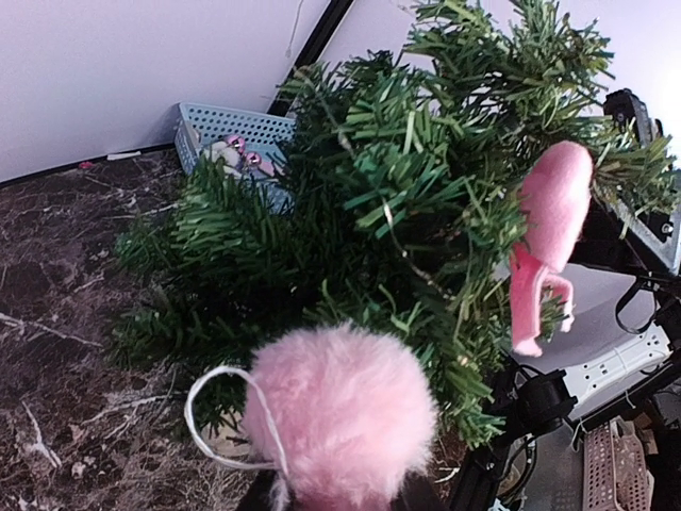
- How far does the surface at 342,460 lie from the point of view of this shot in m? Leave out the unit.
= 0.070
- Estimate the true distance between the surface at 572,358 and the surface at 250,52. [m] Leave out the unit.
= 0.887
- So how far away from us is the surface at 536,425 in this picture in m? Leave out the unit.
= 0.437
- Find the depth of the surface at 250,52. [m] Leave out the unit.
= 0.600
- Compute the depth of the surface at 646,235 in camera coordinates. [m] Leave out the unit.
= 0.159
